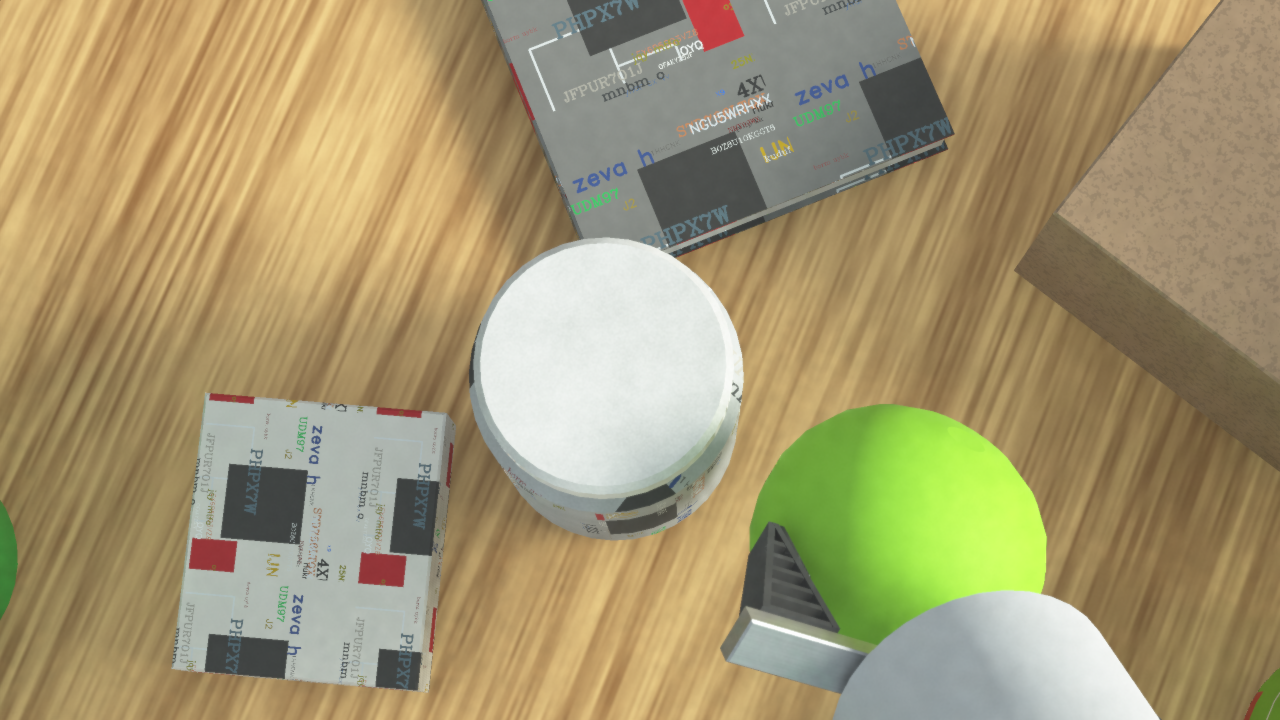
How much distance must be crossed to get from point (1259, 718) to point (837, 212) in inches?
7.88

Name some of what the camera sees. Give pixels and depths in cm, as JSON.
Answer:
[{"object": "jar", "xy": [608, 387], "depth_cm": 58.4}]

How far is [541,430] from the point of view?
1.911 feet

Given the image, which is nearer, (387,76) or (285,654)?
(285,654)

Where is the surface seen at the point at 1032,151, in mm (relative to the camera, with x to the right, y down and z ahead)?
(125, -66, 705)

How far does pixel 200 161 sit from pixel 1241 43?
32.3 centimetres

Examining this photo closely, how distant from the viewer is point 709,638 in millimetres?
681

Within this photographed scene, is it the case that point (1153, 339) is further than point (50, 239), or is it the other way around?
point (50, 239)

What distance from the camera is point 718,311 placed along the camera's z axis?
58.8 cm

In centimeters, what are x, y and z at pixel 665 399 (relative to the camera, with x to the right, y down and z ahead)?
(0.7, 1.0, 58.3)

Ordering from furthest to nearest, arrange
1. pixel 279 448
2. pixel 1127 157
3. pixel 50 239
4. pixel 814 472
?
pixel 50 239 > pixel 279 448 > pixel 1127 157 > pixel 814 472

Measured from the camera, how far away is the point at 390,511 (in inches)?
26.01

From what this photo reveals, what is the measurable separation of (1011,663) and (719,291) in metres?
0.241

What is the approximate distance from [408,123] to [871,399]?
0.172 meters

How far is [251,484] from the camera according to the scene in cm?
66.3

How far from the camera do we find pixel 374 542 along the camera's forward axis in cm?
65.9

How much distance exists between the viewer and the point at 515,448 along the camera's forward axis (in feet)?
1.909

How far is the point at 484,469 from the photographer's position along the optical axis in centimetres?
69.2
